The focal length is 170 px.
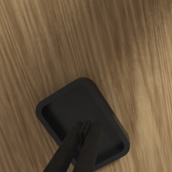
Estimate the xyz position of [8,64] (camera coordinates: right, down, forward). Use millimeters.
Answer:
(-93, -27, 240)

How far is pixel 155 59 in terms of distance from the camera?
0.638 feet

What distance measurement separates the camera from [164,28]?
0.609ft

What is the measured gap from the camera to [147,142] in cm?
21.8

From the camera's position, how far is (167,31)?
7.30 inches

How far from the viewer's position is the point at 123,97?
0.21 m

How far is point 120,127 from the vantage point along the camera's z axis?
21.1 centimetres

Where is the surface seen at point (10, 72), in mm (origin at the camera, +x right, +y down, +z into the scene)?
(-92, -17, 241)

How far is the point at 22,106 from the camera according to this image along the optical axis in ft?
0.81

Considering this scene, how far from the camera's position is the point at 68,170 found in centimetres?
25.4

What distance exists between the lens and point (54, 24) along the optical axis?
215mm
